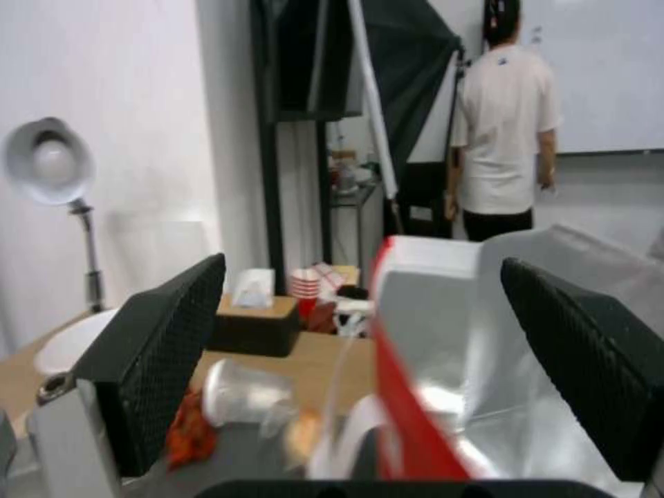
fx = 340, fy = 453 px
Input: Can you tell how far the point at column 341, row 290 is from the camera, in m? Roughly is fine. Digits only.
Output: 1.29
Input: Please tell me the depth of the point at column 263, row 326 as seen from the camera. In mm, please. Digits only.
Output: 739
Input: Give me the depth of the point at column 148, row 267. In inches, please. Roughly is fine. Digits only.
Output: 36
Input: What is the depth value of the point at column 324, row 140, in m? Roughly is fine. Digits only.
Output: 1.36
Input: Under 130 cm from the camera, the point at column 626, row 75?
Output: No
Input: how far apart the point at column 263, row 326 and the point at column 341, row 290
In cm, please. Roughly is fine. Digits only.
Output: 58
